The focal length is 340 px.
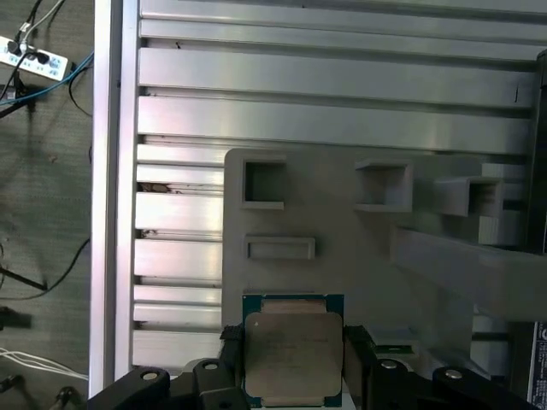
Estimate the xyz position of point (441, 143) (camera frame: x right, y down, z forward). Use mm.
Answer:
(144, -57, 287)

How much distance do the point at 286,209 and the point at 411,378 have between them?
18.6cm

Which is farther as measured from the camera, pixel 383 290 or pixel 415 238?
pixel 383 290

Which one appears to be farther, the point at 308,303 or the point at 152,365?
the point at 152,365

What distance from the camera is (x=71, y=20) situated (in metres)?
1.06

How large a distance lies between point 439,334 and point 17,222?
4.138 ft

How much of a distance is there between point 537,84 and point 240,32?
0.25 meters

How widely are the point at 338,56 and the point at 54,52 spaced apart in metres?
1.14

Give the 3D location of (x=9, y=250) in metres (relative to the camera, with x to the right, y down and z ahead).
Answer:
(-0.862, 0.136, 1.092)

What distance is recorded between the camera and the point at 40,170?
1.08m

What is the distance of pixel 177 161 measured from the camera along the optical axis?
0.925ft

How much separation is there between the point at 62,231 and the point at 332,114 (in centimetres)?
110.6

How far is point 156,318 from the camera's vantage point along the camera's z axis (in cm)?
29.0

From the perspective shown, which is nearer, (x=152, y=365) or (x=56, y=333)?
(x=152, y=365)

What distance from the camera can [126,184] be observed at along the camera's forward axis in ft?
0.92

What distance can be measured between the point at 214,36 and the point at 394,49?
0.15 m

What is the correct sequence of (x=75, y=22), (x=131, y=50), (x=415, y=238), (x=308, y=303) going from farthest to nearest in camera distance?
(x=75, y=22) → (x=131, y=50) → (x=415, y=238) → (x=308, y=303)

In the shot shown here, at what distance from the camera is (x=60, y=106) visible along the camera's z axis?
3.499 feet

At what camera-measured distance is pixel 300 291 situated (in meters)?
0.28

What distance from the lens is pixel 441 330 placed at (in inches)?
11.48

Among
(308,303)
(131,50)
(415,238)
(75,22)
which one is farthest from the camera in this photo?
(75,22)

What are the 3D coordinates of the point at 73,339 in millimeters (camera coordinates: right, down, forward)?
(-672, 437, 1121)

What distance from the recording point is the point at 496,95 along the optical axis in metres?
0.29
